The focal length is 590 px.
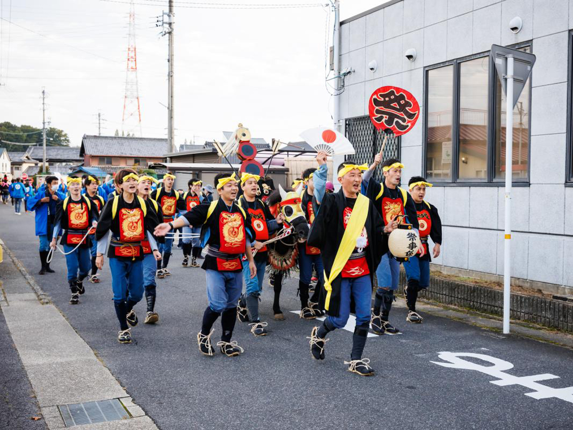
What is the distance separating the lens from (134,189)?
7.13 metres

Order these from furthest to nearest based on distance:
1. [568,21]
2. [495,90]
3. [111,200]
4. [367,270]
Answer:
[495,90], [568,21], [111,200], [367,270]

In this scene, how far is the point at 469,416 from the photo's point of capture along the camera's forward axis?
15.0 ft

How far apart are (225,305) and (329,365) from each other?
4.16ft

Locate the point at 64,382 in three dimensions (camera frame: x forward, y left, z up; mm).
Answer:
(5371, 2018, -1523)

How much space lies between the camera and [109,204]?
7008 millimetres

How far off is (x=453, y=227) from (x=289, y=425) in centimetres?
694

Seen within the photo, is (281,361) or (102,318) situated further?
(102,318)

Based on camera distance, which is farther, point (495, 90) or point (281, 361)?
point (495, 90)

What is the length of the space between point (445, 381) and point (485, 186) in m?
5.22

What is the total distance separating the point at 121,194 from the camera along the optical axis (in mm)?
7188

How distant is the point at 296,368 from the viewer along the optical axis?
584 cm

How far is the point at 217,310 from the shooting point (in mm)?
6293

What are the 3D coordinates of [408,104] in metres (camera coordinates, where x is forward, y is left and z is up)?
(7.58, -1.57, 1.41)

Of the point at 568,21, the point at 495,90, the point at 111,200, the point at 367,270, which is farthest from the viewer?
the point at 495,90

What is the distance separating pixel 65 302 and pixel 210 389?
4.96 metres

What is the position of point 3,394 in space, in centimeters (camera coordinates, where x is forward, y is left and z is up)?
(501, 240, -153)

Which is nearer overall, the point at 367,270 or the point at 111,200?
the point at 367,270

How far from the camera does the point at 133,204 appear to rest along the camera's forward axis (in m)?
7.21

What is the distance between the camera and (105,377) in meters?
5.54

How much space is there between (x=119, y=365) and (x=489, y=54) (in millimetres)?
7674

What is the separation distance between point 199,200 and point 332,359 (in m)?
8.57

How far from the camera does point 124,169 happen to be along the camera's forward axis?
7.17 metres
